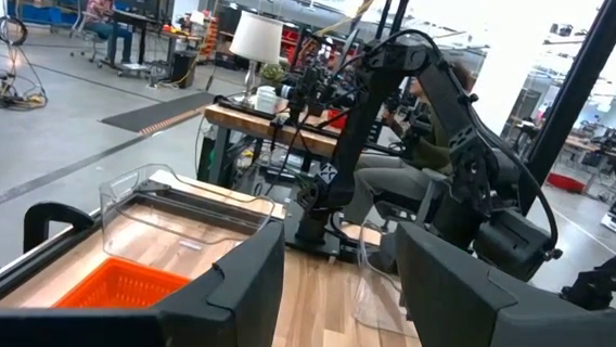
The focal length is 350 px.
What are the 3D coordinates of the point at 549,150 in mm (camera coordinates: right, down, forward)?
(418, -40, 597)

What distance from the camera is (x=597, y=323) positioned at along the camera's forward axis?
0.04 meters

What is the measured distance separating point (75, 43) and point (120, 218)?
21.181 ft

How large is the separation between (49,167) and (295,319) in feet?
8.78

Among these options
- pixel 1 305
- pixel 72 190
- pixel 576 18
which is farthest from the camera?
pixel 576 18

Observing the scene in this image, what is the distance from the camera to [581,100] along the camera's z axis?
22.31 inches

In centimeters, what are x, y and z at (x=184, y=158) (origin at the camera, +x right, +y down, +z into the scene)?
(-111.9, -13.2, 321.2)

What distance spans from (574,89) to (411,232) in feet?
2.12

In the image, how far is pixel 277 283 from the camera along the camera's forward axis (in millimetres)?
88

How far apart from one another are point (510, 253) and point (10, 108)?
4132 mm

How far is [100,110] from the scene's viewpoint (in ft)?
12.44

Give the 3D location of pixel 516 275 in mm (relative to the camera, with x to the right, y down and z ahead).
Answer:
(264, 130, 434)

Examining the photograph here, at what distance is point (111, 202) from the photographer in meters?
0.65

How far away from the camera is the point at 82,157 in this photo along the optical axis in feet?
8.97

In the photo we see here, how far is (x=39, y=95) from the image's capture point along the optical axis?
11.856 ft

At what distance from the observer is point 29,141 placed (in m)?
2.76

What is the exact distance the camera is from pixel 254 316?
0.219 feet

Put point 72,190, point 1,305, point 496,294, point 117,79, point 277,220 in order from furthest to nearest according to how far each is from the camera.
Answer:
point 117,79 > point 72,190 > point 277,220 > point 1,305 > point 496,294

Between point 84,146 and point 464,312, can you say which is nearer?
point 464,312

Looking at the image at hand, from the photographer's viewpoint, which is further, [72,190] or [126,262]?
[72,190]

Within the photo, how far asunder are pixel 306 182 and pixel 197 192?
10.43 inches

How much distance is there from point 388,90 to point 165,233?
46.6 centimetres

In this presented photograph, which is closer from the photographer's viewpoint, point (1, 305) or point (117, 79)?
point (1, 305)
